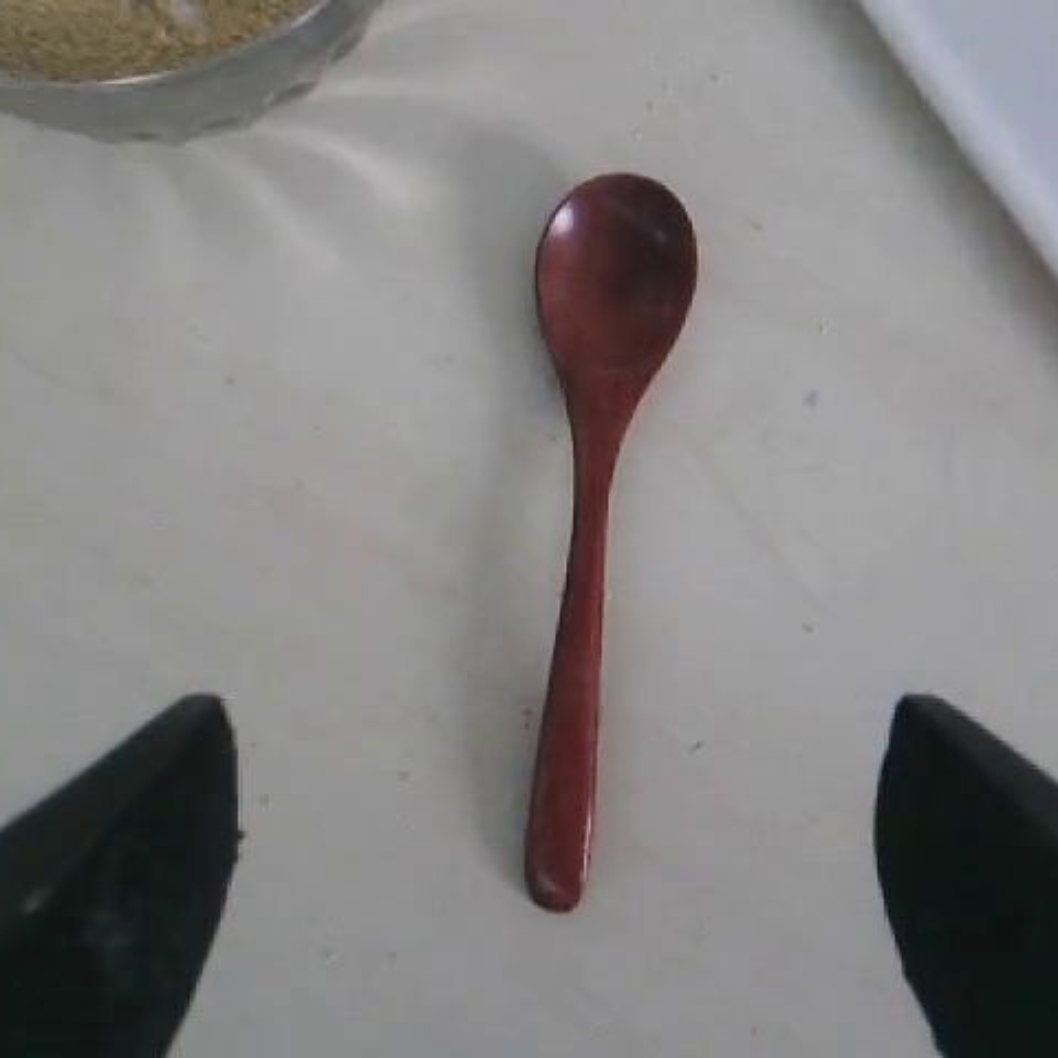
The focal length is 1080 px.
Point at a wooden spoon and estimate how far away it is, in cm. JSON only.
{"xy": [613, 274], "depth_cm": 27.4}
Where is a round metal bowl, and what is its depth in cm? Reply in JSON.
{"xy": [217, 93], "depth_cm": 24.2}
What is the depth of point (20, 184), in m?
0.288
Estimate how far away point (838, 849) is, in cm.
26.2
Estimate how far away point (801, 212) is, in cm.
29.3
